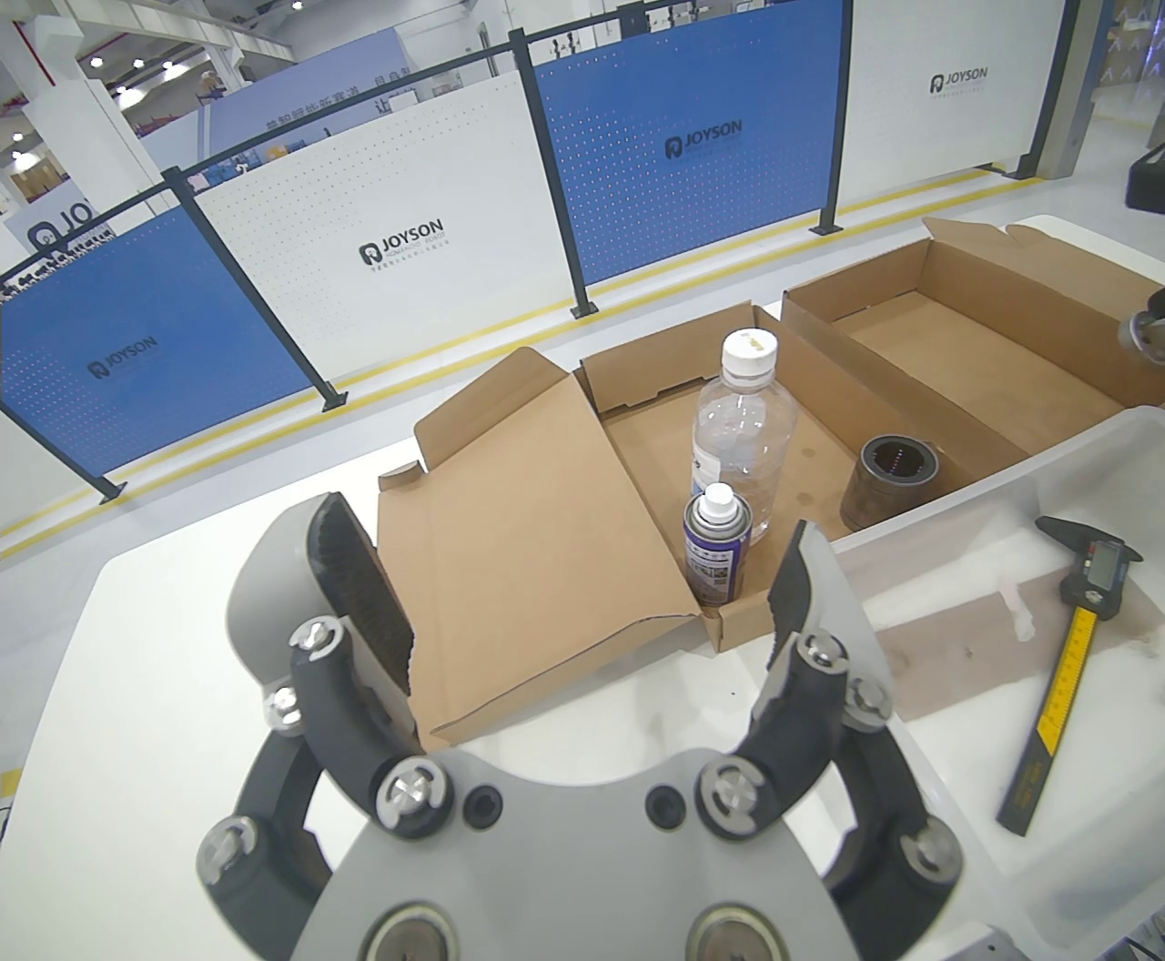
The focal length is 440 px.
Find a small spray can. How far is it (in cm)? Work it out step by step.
Pixel: (717, 519)
Edges: (685, 544), (748, 544)
Size in pixels = 748 - 685 = 63 px
Actual size ≈ 4.0 cm
Distance from the camera = focal length · actual size / size in pixels = 440 · 4.0 / 63 = 27.9 cm
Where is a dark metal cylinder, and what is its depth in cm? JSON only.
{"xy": [896, 469], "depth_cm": 32.8}
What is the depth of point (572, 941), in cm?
4.5
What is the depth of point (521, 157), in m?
1.879
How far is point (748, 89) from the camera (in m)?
1.860
